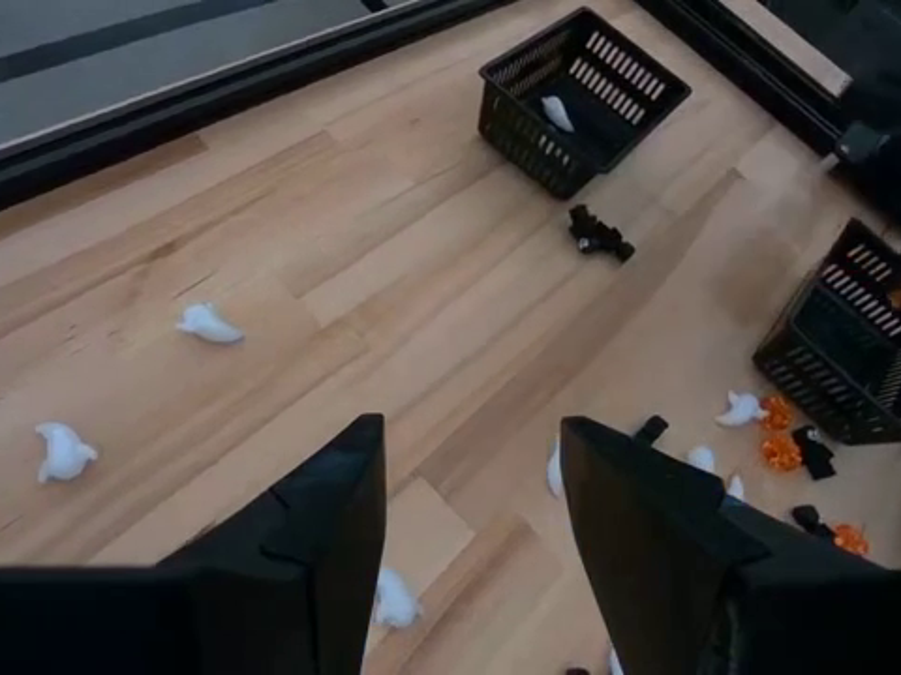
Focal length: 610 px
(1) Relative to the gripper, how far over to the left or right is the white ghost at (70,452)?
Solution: 17.1 cm to the left.
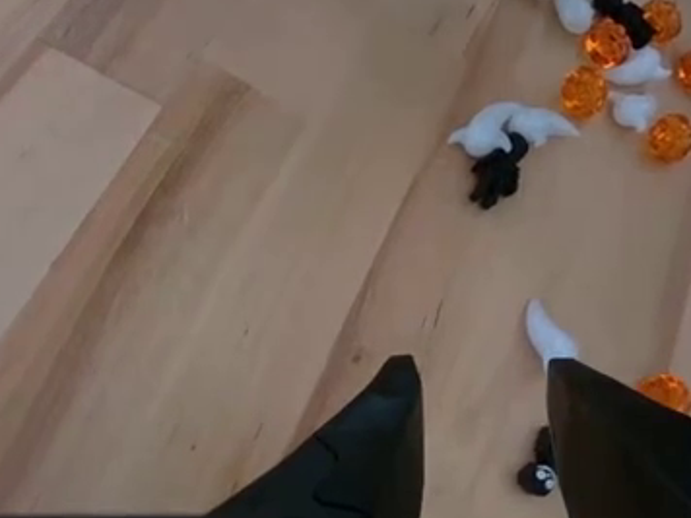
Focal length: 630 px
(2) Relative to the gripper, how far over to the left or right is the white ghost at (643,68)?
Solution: 8.8 cm to the right.
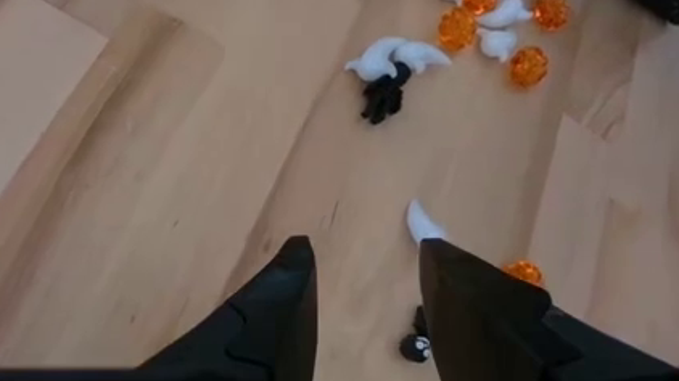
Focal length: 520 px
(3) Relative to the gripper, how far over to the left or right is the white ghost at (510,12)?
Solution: 9.6 cm to the right.
